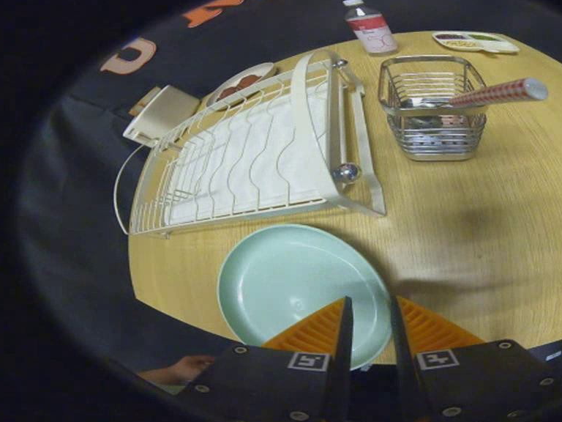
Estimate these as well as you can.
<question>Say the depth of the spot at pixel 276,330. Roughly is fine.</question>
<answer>Maybe 25cm.</answer>
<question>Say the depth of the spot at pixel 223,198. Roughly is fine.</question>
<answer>Maybe 39cm.</answer>
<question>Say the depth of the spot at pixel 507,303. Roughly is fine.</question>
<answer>Maybe 13cm.</answer>
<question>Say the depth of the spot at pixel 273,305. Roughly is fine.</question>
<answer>Maybe 26cm.</answer>
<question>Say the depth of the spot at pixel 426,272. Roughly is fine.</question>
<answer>Maybe 18cm.</answer>
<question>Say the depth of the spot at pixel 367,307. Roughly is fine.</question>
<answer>Maybe 19cm.</answer>
